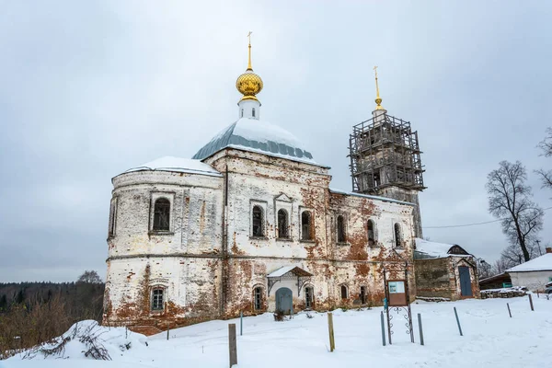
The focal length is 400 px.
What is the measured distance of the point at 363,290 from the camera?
23.0 metres

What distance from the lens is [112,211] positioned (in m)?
18.3

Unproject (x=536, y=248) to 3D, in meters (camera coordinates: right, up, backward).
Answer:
(26.41, -6.57, -40.81)

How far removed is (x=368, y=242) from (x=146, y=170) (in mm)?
13520

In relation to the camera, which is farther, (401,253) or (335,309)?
(401,253)

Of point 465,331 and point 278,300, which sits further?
point 278,300

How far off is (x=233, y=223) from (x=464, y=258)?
594 inches

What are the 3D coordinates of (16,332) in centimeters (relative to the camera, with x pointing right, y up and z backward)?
(-569, -325, -882)

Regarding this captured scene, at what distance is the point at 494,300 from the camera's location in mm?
22656

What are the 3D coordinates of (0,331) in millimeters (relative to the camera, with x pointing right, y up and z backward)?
(-6015, -3223, -8797)

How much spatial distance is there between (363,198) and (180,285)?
1256cm

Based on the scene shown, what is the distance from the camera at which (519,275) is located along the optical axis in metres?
28.6

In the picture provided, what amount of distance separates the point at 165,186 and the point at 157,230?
1.96m

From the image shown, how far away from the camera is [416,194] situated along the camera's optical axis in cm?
3694

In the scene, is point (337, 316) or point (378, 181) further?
point (378, 181)

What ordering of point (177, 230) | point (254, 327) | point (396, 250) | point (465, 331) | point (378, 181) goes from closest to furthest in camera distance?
1. point (465, 331)
2. point (254, 327)
3. point (177, 230)
4. point (396, 250)
5. point (378, 181)

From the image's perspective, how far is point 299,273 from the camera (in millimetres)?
19297

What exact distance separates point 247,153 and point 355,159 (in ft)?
74.1

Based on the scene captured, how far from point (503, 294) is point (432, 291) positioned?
5029mm

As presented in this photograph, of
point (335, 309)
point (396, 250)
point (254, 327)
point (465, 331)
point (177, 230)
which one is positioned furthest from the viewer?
point (396, 250)

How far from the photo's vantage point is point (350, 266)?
22641 millimetres

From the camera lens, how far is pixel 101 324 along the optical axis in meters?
16.1

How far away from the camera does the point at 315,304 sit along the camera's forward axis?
2019 centimetres
